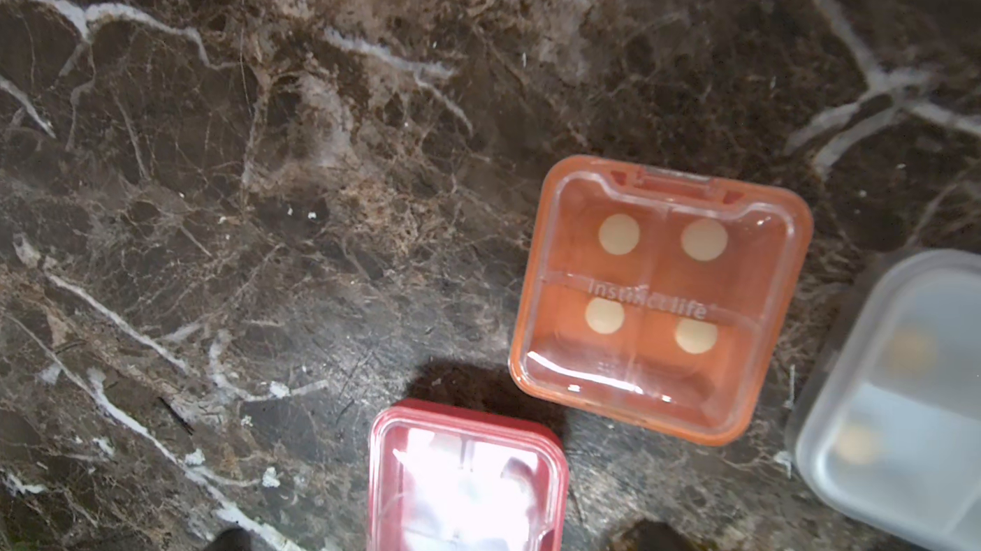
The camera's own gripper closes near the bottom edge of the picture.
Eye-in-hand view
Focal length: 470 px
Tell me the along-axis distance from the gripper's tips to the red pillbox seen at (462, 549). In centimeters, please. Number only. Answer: 4.4
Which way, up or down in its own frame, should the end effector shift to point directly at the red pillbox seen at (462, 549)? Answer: down
